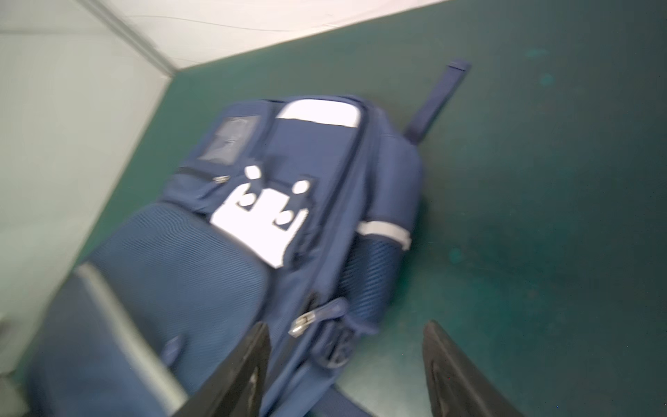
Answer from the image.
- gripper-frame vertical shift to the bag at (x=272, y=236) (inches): 1.6 down
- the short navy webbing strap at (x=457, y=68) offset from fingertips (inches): 6.5 to the right, 3.8 up and 11.8 forward
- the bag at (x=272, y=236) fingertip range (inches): 5.7
